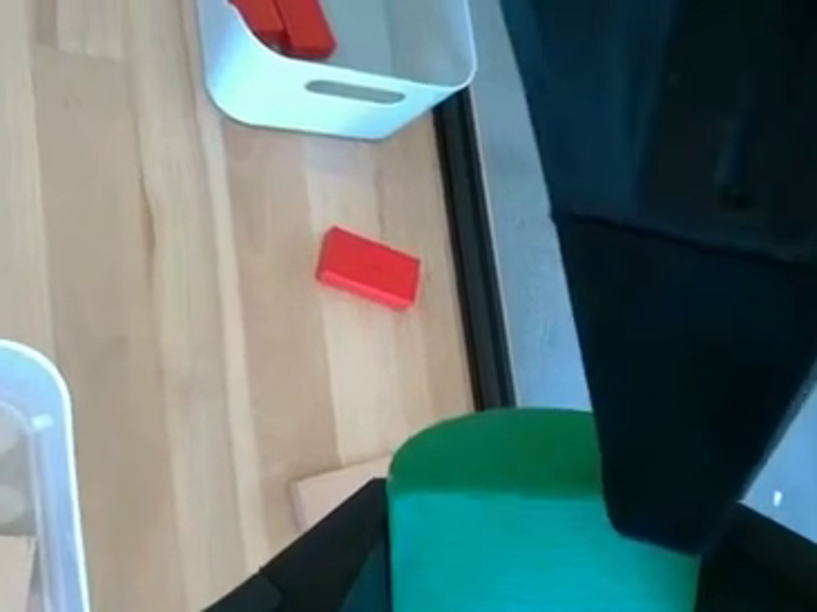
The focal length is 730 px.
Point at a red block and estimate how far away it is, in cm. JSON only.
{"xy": [369, 269], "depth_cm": 43.8}
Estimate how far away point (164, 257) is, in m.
0.39
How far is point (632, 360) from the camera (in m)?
0.07
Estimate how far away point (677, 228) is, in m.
0.06
